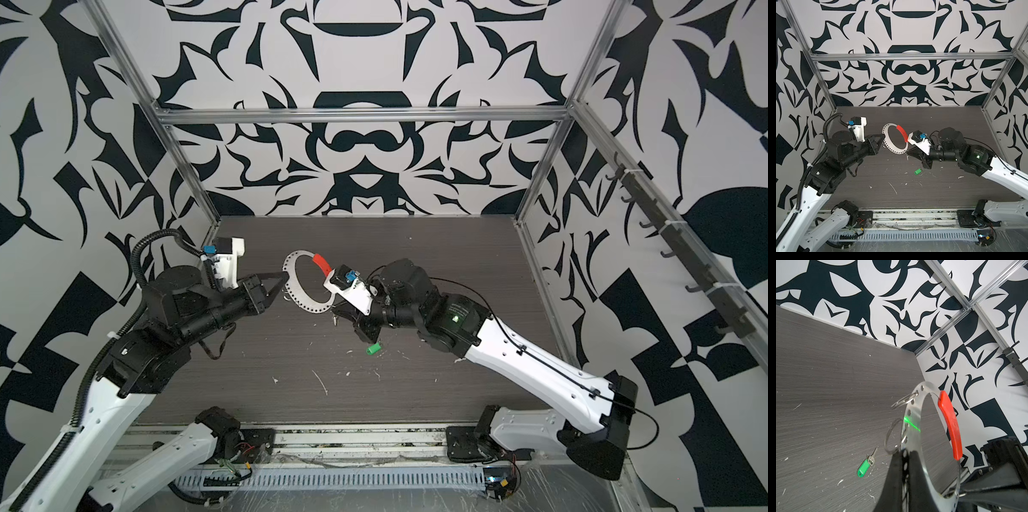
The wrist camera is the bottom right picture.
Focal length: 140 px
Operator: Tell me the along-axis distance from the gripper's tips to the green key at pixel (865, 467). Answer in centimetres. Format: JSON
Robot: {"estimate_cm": 20.2}
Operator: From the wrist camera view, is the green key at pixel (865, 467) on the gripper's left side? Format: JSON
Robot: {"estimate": true}
